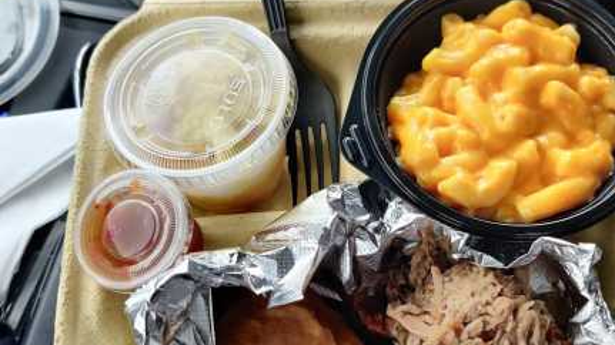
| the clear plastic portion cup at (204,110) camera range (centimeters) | 44.3 |
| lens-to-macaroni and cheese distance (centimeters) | 41.7 |
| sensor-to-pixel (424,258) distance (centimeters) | 42.3 |
